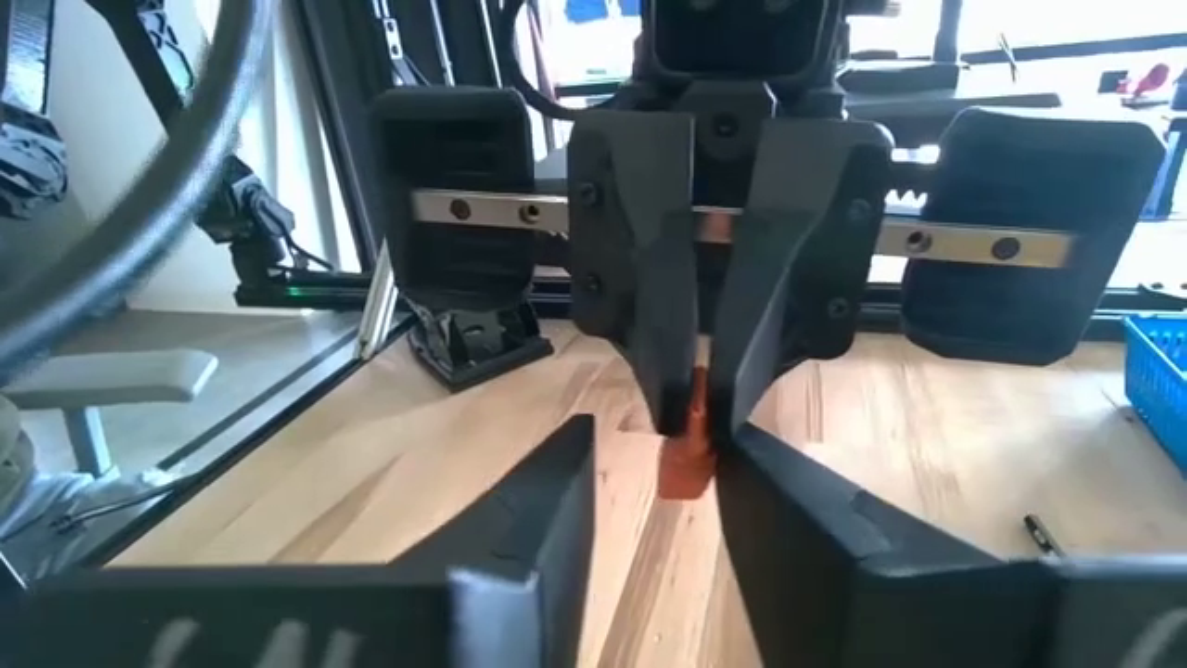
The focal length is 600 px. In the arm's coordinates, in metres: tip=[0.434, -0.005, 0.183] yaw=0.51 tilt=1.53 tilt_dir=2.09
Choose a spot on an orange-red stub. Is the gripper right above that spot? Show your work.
Orange-red stub: at (687, 464)
Going straight down, the gripper lands at: (663, 435)
Gap right in the image ≈ 0.004 m
Gap up in the image ≈ -0.006 m
Image right, in the arm's axes = (cos(yaw), sin(yaw)) = (cos(0.51), sin(0.51)) = (0.873, 0.488)
Image up, in the arm's axes = (-sin(yaw), cos(yaw)) = (-0.488, 0.873)
Move = gap right * image right + gap up * image up = 0.004 * (0.873, 0.488) + (-0.006) * (-0.488, 0.873) = (0.006, -0.003) m
New position = tip + move = (0.434, -0.005) + (0.006, -0.003) = (0.440, -0.008) m
Distance to move = sqrt(0.006^2 + (-0.003)^2) = 0.007 m
Lined up (within 0.02 m)? 0.007 < 0.02, so yes
